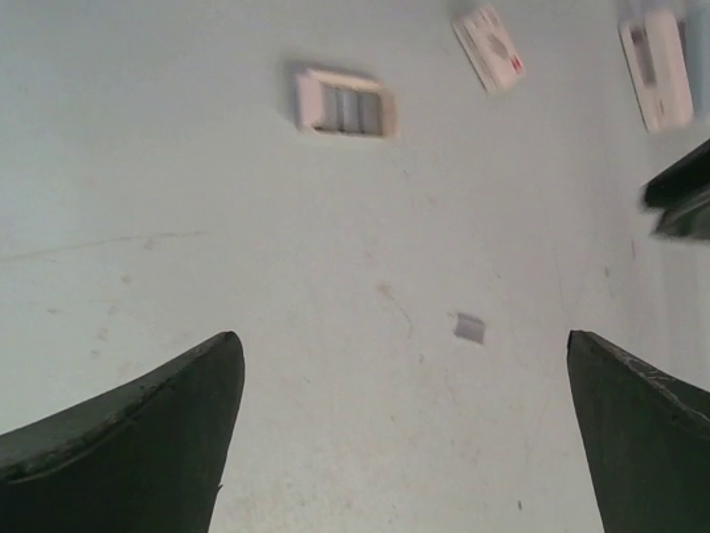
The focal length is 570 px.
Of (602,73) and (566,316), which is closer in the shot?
(566,316)

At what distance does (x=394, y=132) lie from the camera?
0.355 m

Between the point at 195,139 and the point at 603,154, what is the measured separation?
35.6 centimetres

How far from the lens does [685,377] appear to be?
1.767 feet

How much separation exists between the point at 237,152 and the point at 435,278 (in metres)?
0.149

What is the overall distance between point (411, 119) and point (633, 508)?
30.5 centimetres

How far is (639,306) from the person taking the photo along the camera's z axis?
50.2cm

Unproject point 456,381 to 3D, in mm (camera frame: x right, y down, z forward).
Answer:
(69, 77, 377)

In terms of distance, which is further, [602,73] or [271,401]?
[602,73]

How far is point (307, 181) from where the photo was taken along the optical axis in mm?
327

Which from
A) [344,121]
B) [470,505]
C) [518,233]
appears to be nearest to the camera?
[344,121]

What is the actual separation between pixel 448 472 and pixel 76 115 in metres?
0.295

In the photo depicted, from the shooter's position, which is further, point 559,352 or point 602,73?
point 602,73

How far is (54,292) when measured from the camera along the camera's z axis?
0.259m

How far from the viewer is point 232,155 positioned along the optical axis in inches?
11.99

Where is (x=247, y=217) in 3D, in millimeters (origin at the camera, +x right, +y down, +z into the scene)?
(-55, -26, 307)

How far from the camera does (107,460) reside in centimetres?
8.6

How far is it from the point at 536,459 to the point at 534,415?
0.108 ft

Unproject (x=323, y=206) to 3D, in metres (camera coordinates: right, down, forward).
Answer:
(-0.017, -0.034, 0.332)

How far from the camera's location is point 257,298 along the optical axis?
30.7 centimetres

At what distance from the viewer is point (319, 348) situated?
0.325 metres

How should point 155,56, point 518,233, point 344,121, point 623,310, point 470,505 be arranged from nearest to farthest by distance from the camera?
point 155,56, point 344,121, point 470,505, point 518,233, point 623,310

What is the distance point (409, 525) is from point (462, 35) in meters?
0.329
